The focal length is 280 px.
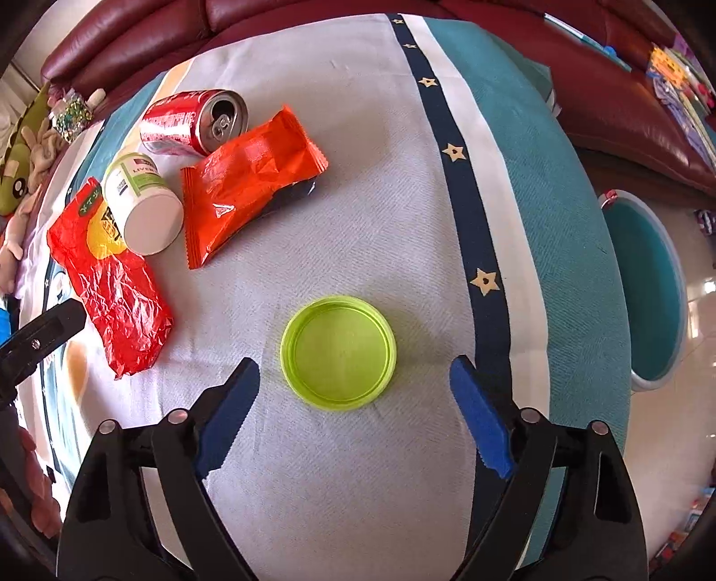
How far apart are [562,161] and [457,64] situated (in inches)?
5.73

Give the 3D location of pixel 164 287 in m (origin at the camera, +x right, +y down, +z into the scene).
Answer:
(-0.136, -0.001, 0.163)

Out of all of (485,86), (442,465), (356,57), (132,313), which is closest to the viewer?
(442,465)

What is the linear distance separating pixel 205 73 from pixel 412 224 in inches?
14.32

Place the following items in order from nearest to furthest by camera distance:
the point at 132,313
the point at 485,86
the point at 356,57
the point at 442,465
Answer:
the point at 442,465 → the point at 132,313 → the point at 485,86 → the point at 356,57

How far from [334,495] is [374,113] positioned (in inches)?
10.10

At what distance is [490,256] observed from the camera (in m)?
0.142

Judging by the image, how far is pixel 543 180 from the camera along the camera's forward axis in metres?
0.150

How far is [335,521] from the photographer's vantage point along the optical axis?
0.114 meters

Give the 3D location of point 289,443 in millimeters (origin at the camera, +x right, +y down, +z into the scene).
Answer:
(-35, 84, 129)

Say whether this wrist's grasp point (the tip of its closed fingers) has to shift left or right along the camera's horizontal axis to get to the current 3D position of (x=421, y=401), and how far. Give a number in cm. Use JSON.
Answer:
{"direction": "right", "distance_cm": 3.3}

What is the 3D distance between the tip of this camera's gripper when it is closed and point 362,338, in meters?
0.014

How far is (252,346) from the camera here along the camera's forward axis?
0.145 meters

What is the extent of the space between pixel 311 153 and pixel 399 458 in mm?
181

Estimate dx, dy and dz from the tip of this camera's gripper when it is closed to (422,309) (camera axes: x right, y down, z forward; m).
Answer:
(0.034, -0.026, 0.010)

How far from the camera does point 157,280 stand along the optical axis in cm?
16.6

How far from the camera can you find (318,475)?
0.123 meters

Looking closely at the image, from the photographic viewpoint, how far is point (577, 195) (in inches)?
5.65

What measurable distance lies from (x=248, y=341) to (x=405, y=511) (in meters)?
0.132

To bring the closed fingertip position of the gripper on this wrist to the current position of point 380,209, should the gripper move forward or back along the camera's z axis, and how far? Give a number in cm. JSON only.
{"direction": "forward", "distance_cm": 2.8}

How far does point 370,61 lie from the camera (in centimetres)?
20.3

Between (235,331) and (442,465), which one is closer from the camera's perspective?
(442,465)

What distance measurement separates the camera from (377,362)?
0.436ft

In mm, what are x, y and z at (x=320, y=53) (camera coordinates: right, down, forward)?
(-37, -258, 219)

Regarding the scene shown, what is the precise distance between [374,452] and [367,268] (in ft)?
0.323

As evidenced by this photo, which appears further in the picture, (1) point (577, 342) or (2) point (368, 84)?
(2) point (368, 84)
